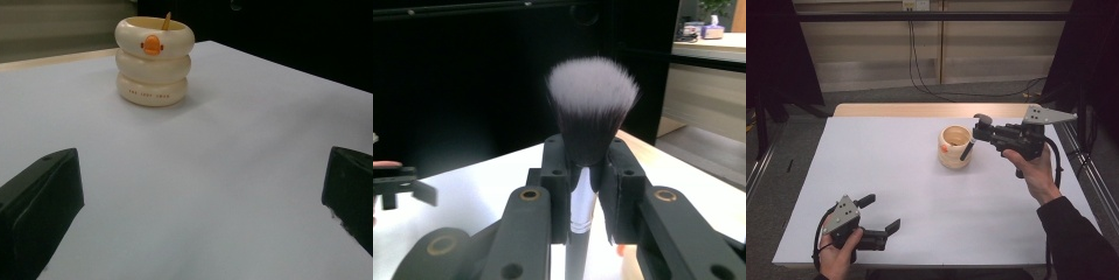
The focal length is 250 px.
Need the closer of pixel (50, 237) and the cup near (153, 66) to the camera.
Pixel (50, 237).
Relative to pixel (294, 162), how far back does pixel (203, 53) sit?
31.1 centimetres.
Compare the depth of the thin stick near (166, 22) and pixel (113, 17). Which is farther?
Pixel (113, 17).
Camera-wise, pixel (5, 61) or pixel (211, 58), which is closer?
Pixel (211, 58).
